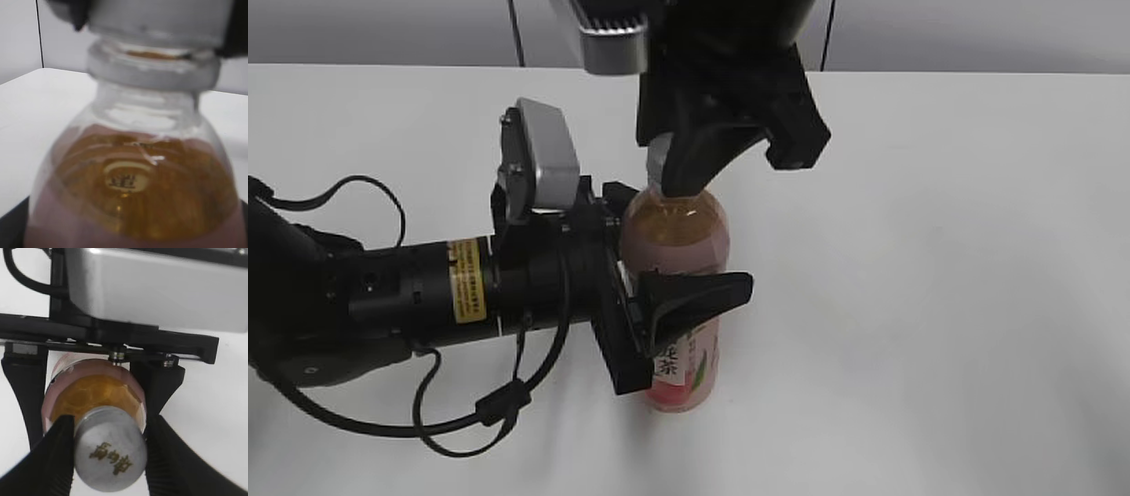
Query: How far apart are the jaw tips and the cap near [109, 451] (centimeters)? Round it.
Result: 1 cm
